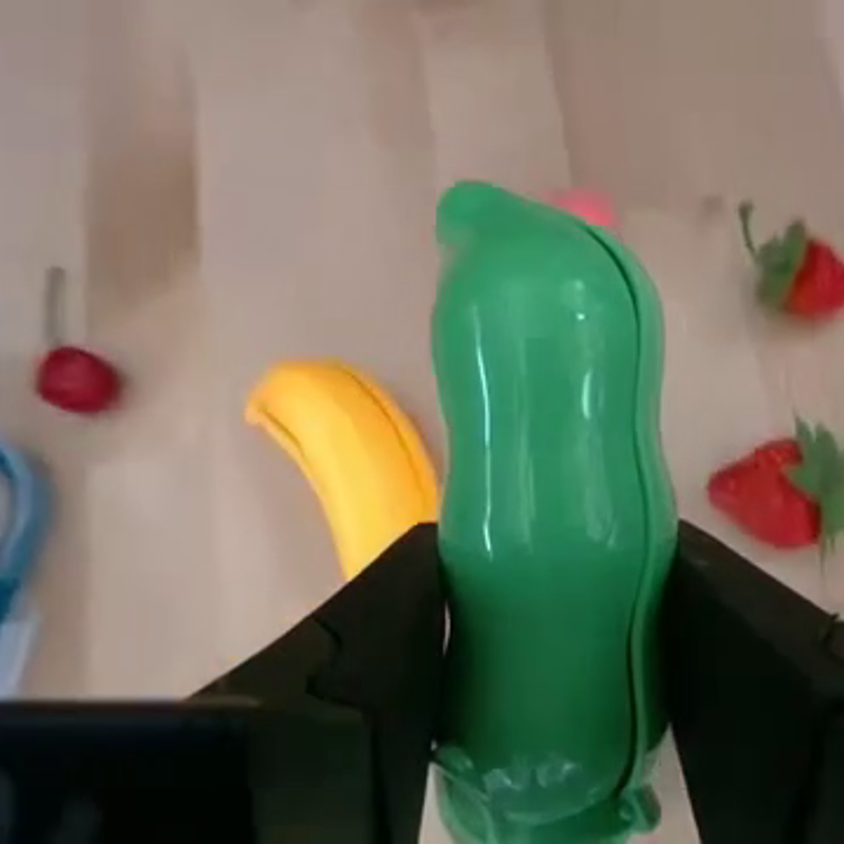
Input: If the green toy cucumber tows the yellow banana behind it, which way is the pair heading in the image, right or left?
1) left 2) right
Output: 2) right
Input: Without any mirroring error, which side of the gripper does the yellow banana show up on in the camera image, left or right?
1) left 2) right
Output: 1) left
